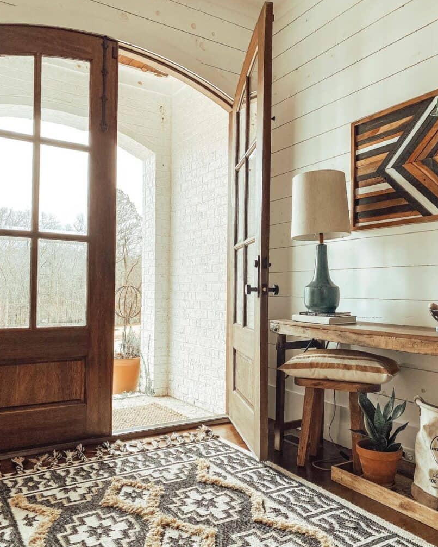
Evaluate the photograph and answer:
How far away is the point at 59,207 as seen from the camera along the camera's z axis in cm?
264

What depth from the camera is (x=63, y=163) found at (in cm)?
265

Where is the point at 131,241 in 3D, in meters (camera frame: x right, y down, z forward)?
(-1.09, -0.39, 5.83)

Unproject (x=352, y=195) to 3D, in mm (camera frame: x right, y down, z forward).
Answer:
(731, -426, 2562)

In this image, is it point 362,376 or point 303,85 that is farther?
point 303,85

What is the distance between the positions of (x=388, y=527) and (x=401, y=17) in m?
2.29

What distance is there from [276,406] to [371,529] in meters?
0.95

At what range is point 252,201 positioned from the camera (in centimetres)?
274

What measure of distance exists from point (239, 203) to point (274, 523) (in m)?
1.90

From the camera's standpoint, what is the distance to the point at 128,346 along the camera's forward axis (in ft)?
16.8

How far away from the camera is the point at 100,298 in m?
2.71

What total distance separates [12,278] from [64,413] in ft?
2.60

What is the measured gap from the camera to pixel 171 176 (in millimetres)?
4997

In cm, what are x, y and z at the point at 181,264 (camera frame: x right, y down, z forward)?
(-38, -9, 476)

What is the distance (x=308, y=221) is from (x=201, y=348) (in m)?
2.25

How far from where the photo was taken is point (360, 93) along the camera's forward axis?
2562 mm

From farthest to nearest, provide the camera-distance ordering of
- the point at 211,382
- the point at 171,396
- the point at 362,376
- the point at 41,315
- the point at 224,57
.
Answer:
the point at 171,396 → the point at 211,382 → the point at 224,57 → the point at 41,315 → the point at 362,376

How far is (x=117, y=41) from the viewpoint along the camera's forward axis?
9.13 ft

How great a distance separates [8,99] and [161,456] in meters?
2.07

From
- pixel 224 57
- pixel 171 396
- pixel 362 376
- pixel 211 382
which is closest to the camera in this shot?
pixel 362 376

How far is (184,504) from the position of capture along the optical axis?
1.84 meters

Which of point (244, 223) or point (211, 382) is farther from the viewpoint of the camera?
point (211, 382)

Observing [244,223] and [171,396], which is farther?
[171,396]
